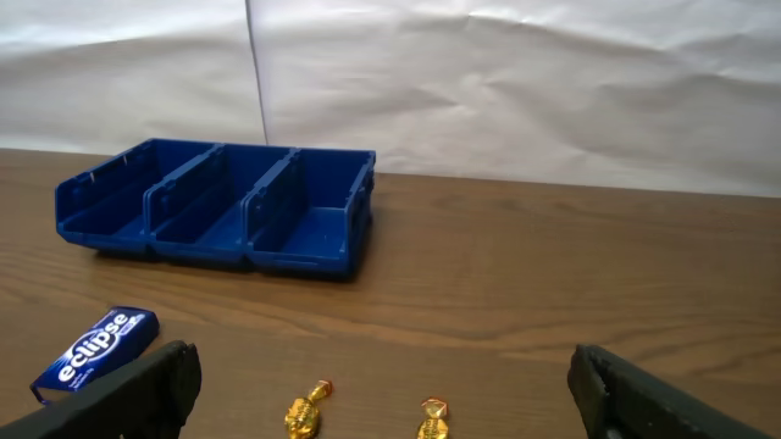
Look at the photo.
Is the gold-wrapped candy located at (302, 418) further left than the gripper is?
Yes

How far left or right should I steer the arm to line up with the blue pack located at (117, 339)? Tell me briefly.
204 millimetres left or so.

Compute the distance along the gripper's forward axis from the finger tips to the gold-wrapped candy located at (302, 418). Tell me briefly.
Roughly 92 millimetres.

What forward distance along the tool axis separates the fingertips from the blue pack located at (117, 339)? Tell me briefly.
Something like 141 millimetres.

